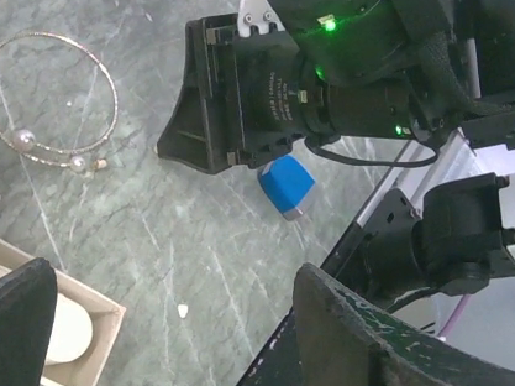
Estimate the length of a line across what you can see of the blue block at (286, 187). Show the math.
Real span ≈ 4.5 cm
Endpoints: (270, 200), (307, 171)
Span in the image = √((307 - 270)² + (200 - 171)²) = 47 px
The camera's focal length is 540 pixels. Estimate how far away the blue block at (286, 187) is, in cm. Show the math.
Distance from the camera = focal length · real span / span in the image = 540 · 4.5 / 47 = 51.7 cm
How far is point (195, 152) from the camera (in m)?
0.389
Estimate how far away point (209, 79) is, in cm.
34.2
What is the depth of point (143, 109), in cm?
44.9
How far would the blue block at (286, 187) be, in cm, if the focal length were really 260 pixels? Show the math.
Distance from the camera = focal length · real span / span in the image = 260 · 4.5 / 47 = 24.9 cm
